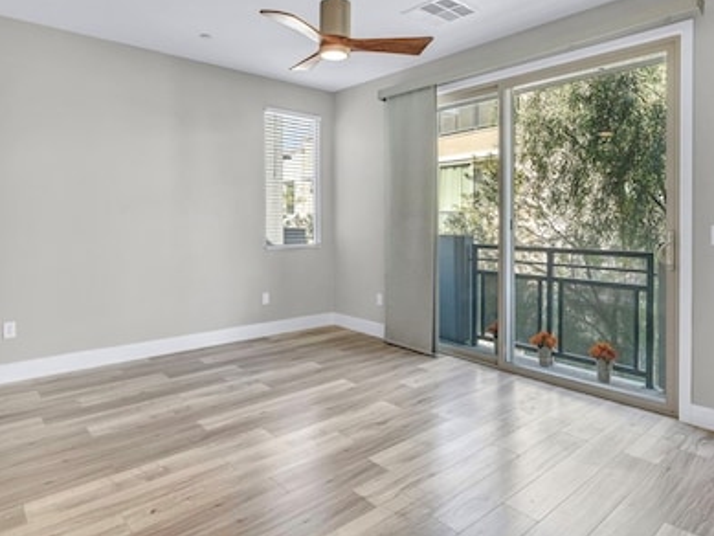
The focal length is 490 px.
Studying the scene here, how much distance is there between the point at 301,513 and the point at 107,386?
214 centimetres

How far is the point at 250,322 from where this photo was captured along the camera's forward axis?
16.4 feet

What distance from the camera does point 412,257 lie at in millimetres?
4655

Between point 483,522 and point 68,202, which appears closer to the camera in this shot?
point 483,522

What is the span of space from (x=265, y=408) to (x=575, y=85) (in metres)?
3.23

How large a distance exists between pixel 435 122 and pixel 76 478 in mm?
3691

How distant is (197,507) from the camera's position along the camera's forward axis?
221cm

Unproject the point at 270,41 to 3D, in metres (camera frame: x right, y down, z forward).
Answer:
(-0.72, -1.87, 3.82)

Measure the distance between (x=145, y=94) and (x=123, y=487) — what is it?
3.14m

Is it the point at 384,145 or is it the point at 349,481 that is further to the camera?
the point at 384,145

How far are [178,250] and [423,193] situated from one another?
2.31 metres

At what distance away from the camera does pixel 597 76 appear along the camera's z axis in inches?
137

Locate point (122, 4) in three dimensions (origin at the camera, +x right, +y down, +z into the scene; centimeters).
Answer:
(-162, -181, 312)

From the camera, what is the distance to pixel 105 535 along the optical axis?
2013 millimetres

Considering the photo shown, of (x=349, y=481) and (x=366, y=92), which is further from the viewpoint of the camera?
(x=366, y=92)

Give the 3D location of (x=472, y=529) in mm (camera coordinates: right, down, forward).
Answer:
(458, 1042, 2102)

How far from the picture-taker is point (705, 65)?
9.52 feet

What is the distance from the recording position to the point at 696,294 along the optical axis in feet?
10.1

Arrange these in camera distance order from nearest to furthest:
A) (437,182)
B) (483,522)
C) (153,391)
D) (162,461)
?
1. (483,522)
2. (162,461)
3. (153,391)
4. (437,182)

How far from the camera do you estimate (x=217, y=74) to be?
14.7 ft

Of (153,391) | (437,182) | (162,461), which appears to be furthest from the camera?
(437,182)

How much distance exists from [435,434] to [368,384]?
899 millimetres

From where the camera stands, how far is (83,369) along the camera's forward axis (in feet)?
12.8
